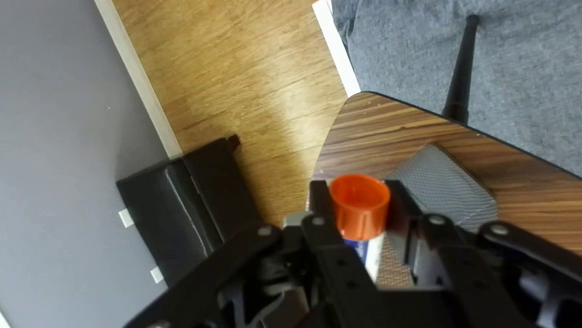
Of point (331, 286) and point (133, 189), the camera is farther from point (133, 189).
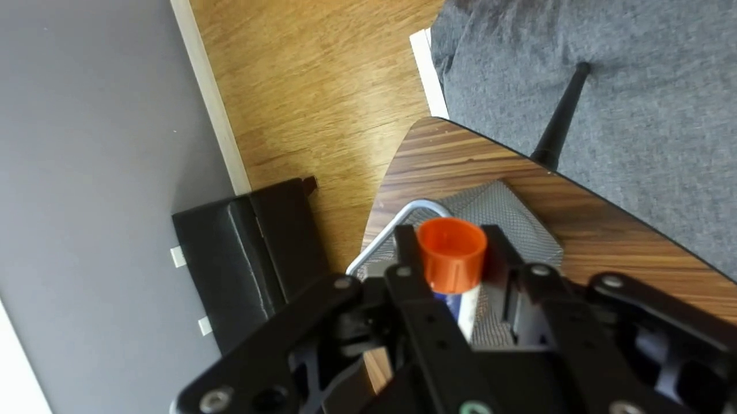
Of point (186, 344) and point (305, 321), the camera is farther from point (186, 344).
